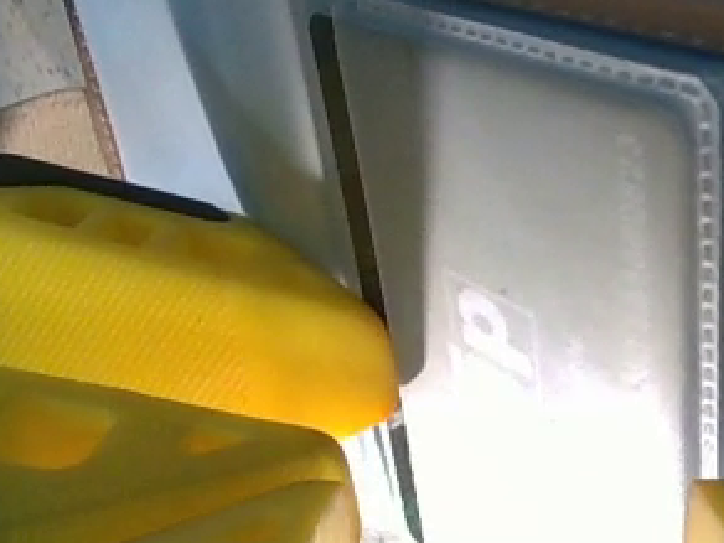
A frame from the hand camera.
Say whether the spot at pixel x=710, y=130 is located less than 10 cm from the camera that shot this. yes
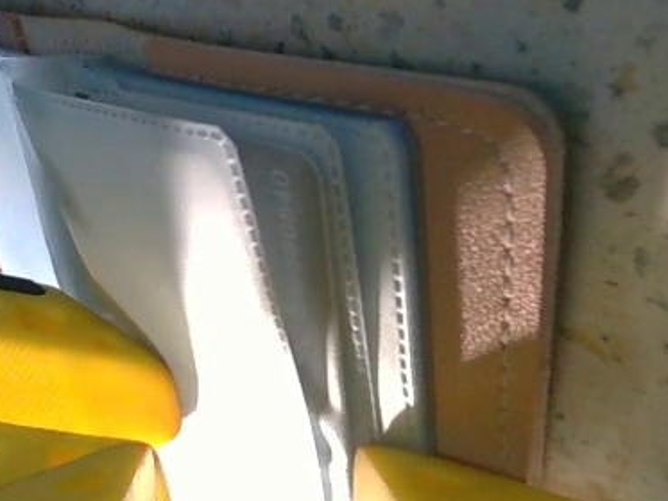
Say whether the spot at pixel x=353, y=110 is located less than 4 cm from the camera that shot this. no
